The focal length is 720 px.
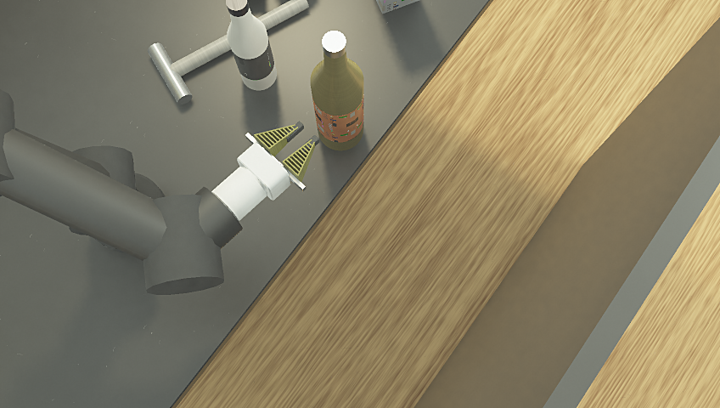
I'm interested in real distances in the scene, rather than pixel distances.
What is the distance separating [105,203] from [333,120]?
36.4cm

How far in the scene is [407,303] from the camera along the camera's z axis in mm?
1855

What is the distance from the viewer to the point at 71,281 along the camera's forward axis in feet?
3.71

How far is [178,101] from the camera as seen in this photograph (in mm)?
1191

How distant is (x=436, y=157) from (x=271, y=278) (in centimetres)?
93.2

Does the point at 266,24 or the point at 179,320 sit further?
the point at 266,24

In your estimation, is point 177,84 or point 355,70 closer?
point 355,70

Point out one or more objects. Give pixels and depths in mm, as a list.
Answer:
- bottle (250, 47): 1076 mm

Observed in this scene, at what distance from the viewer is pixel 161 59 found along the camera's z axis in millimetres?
1202

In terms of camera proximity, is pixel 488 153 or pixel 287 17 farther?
pixel 488 153

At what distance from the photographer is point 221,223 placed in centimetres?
88.0

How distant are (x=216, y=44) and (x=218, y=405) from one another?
96.6cm

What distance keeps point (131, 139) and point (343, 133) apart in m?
0.36

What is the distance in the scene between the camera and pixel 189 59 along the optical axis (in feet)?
3.95

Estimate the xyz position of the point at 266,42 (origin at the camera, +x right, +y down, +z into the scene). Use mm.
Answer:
(-143, -245, 1098)

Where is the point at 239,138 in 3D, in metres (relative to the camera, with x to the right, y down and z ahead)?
(-0.200, -0.107, 1.193)

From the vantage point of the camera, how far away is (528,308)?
0.99 meters

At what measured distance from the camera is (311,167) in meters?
1.18
